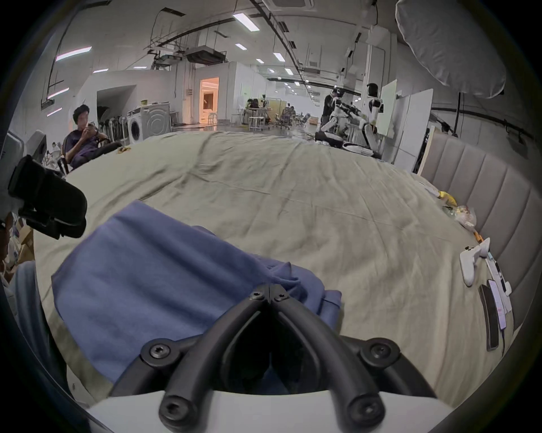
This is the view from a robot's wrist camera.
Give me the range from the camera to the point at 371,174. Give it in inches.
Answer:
19.7 inches
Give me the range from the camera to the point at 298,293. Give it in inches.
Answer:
4.8 inches
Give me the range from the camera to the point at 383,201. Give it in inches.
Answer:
12.8 inches
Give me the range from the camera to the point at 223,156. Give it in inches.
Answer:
17.2 inches
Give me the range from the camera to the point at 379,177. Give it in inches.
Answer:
19.3 inches
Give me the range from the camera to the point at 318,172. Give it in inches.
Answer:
16.2 inches
